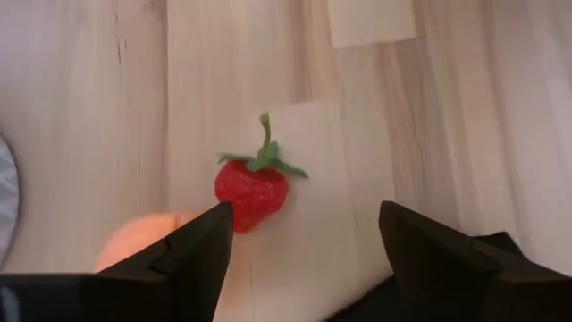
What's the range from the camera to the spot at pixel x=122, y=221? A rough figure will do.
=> Depth: 16 cm.
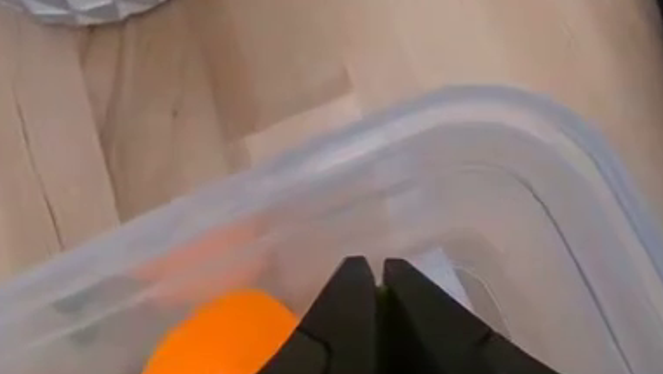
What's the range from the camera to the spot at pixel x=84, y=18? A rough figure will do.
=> Depth: 20 cm.
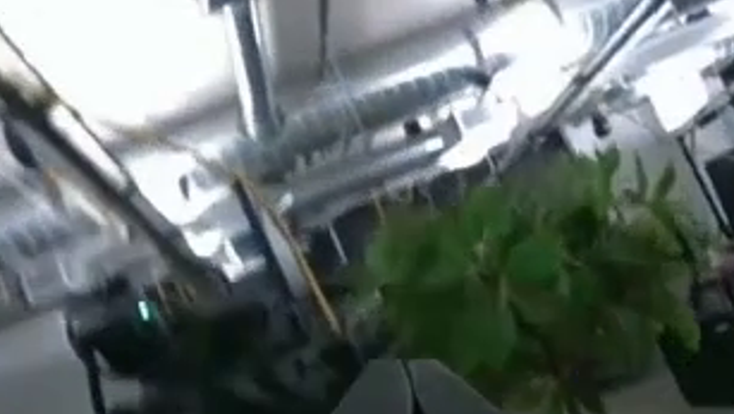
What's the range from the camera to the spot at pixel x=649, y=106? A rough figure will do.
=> Depth: 541 cm.
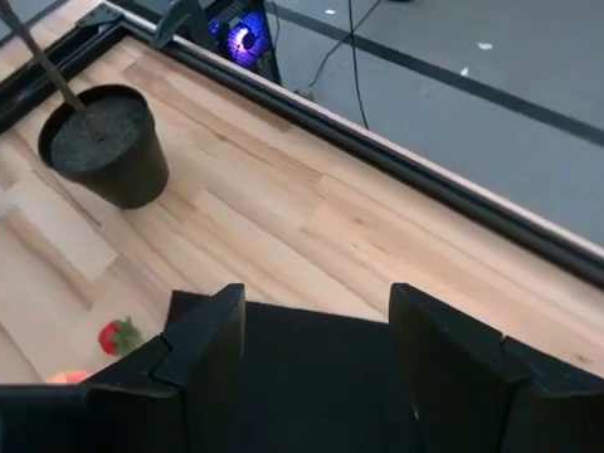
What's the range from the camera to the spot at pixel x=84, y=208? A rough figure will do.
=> Depth: 49 cm.
